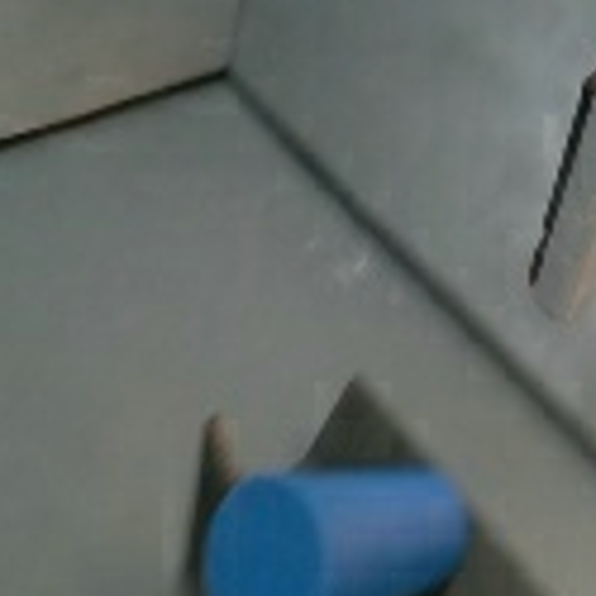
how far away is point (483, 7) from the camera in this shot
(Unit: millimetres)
About 513 millimetres from the camera.

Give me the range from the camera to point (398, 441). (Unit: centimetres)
Somewhere near 36.3 centimetres.

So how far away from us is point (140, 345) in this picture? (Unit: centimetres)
Somewhere near 40.9 centimetres.

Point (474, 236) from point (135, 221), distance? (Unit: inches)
Somewhere around 8.5 inches.

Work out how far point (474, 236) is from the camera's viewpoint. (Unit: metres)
Somewhere near 0.482 metres.

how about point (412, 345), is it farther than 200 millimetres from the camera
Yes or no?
Yes.

